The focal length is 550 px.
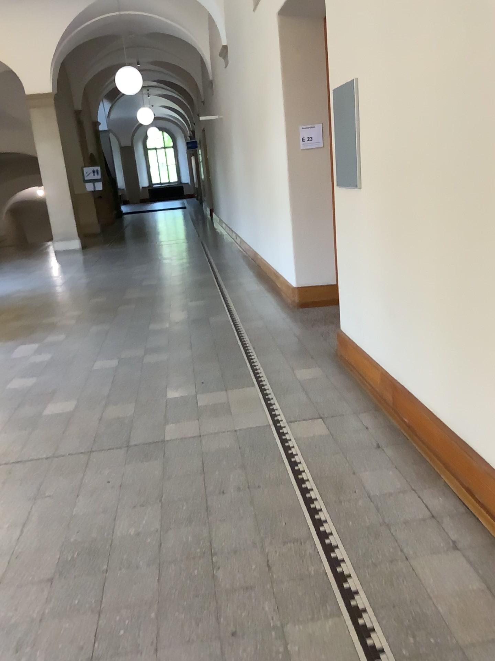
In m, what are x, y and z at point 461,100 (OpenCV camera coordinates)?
(0.77, -0.80, 1.98)

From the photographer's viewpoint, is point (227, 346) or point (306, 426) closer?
point (306, 426)

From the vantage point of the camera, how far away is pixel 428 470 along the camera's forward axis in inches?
99.8

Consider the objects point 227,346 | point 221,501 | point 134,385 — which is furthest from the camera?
point 227,346

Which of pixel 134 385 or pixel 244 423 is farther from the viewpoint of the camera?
pixel 134 385

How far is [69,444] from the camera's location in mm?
3104

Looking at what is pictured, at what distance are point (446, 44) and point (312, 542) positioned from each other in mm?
1941

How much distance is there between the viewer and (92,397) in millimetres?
3754

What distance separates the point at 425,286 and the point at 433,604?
1300mm

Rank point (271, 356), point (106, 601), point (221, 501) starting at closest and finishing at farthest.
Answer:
1. point (106, 601)
2. point (221, 501)
3. point (271, 356)

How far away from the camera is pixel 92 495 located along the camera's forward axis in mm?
2572

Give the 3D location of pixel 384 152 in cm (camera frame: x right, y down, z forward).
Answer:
(69, -86, 275)

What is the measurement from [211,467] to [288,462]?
39 centimetres

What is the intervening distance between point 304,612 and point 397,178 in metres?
1.91

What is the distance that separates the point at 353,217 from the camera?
11.1 feet

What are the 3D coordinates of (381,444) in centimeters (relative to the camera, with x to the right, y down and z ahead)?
(69, 62, 281)

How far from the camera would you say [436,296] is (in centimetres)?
240

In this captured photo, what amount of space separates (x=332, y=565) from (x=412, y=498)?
0.55 m

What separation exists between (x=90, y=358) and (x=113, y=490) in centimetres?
213

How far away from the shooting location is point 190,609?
1.86 metres

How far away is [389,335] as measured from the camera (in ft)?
9.94

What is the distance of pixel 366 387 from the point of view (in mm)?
3398

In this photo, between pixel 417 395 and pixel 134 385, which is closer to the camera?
pixel 417 395
